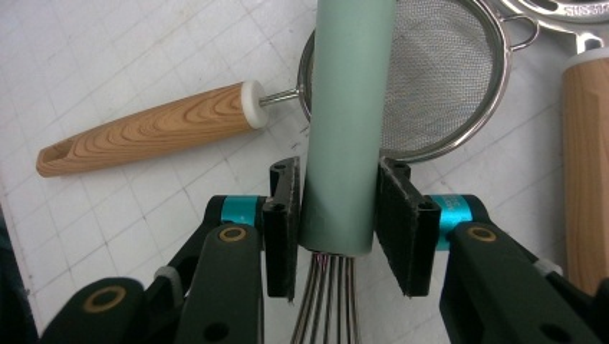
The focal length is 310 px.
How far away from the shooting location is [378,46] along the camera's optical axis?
87mm

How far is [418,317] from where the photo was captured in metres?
0.110

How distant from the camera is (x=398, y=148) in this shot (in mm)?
122

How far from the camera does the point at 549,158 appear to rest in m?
0.109

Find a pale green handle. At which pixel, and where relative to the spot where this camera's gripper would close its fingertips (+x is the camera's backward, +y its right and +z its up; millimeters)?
(348, 122), offset (23, 3, 22)

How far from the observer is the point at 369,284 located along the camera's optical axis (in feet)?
0.366

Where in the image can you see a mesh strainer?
(440, 79)

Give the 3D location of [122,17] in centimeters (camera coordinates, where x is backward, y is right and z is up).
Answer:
(-17.4, -10.2, 8.7)

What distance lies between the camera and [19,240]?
0.161m

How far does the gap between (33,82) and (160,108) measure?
115 millimetres

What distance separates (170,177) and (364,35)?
10.8 cm

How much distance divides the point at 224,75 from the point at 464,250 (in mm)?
127

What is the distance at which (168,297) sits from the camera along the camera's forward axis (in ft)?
0.213

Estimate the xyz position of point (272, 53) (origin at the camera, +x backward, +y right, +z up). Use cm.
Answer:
(-14.5, -1.5, 5.5)

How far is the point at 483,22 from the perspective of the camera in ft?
0.331

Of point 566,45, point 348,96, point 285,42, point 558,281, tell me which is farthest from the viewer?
point 285,42

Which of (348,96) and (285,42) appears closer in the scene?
(348,96)

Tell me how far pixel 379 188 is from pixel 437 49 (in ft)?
0.233

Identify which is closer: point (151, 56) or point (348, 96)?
point (348, 96)
